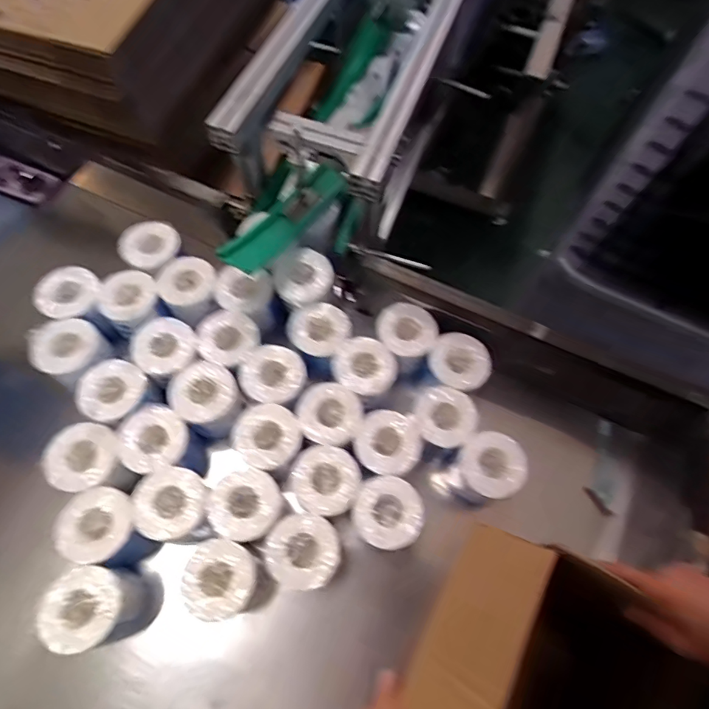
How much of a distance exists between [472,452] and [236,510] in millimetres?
358

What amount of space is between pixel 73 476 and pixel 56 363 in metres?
0.191

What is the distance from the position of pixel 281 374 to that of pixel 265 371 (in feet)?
0.083

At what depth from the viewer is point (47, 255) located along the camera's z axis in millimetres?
1140

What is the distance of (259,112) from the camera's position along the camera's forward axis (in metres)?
0.765

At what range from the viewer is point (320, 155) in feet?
2.352

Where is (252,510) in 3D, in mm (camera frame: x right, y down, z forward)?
(-143, 217, 649)

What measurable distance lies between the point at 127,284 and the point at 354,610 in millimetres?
654

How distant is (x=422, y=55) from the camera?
73.7cm

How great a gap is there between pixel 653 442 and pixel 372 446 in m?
0.499

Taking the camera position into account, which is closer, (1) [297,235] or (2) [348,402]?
(2) [348,402]

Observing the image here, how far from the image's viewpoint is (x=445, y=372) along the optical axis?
2.524 feet

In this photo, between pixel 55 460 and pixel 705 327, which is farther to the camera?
pixel 705 327

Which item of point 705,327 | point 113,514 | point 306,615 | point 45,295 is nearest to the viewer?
point 113,514

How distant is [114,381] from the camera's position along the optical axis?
0.719 meters

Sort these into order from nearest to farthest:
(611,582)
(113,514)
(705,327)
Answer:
(611,582) → (113,514) → (705,327)

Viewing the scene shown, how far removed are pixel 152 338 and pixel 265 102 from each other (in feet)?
1.427

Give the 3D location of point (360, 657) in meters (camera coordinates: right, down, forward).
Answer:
(0.009, 0.450, 0.694)

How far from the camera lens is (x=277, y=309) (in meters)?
0.831

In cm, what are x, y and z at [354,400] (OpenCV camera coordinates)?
(0.0, 7.2, 72.7)

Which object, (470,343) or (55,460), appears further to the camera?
(470,343)

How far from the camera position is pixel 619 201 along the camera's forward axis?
0.904 metres

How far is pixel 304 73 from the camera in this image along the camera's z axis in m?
1.250
